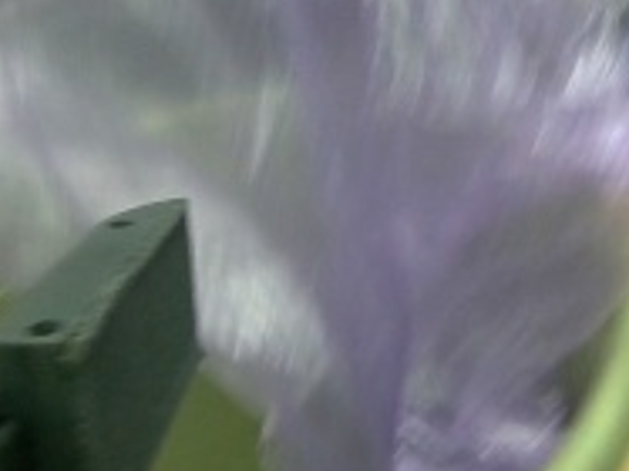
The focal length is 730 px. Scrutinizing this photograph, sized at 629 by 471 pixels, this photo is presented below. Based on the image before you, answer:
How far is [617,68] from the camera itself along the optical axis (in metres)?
0.143

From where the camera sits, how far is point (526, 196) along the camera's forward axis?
14.4 centimetres

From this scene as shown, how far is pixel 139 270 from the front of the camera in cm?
8.6

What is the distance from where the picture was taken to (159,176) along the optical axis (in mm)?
174

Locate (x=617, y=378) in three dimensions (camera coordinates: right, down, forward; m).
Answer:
(0.055, 0.026, 0.128)

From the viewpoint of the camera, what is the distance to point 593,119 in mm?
140

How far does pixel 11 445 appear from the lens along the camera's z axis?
7.1 cm

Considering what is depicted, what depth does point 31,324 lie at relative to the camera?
0.074 m

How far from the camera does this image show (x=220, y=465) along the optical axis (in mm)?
326

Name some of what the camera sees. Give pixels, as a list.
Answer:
- blurred purple film (405, 257)
